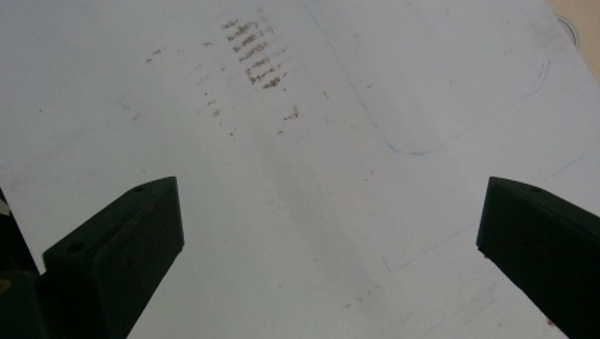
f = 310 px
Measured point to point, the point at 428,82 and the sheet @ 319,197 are 5.6 inches apart.
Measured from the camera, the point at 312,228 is 10.1 inches away.
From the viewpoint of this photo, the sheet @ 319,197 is 10.2 inches away.
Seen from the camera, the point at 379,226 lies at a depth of 10.2 inches.
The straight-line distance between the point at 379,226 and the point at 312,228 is 2.3 inches.
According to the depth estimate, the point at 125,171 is 10.1 inches from the camera.
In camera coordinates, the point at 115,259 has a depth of 2.4 inches.
